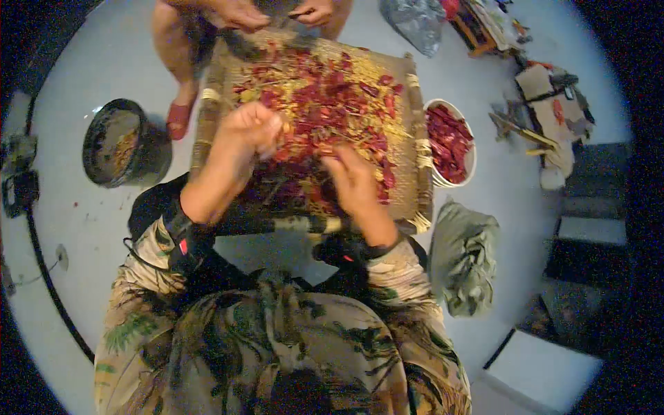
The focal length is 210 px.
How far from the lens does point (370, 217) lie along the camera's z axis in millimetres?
311

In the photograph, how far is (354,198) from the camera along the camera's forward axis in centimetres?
30.7

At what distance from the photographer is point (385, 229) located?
1.047 feet

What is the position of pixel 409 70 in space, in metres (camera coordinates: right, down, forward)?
(0.331, -0.486, 0.603)

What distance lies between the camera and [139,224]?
0.221 meters

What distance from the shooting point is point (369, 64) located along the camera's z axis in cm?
54.9

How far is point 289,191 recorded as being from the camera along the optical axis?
1.440 feet

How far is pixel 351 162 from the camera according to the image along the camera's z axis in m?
0.306

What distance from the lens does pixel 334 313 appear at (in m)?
0.242

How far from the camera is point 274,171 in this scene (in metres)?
0.426
